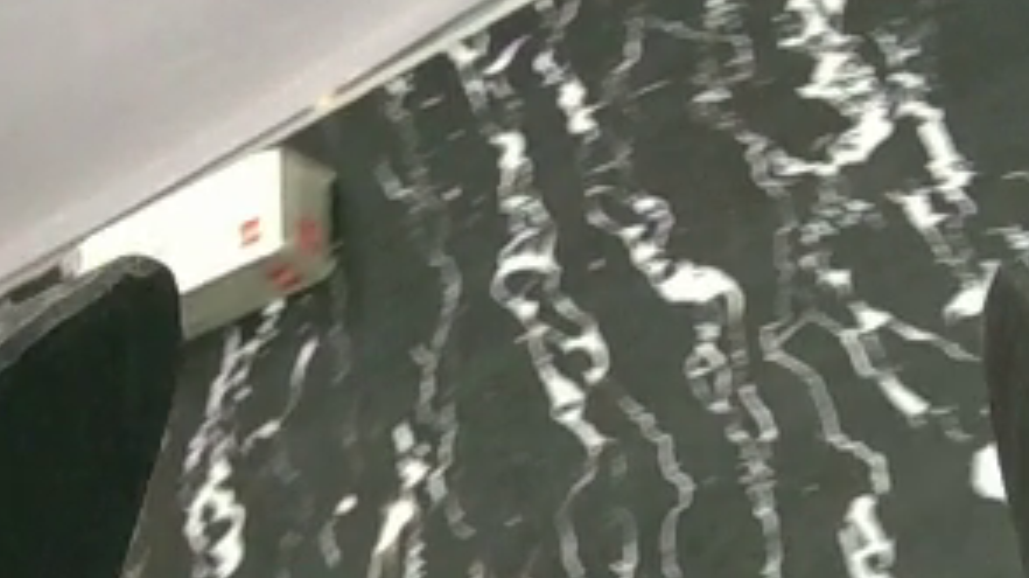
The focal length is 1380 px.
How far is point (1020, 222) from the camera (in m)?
0.458
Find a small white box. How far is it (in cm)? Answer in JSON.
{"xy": [243, 236], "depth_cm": 57.4}
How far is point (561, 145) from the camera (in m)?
0.567
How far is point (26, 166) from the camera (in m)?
0.675
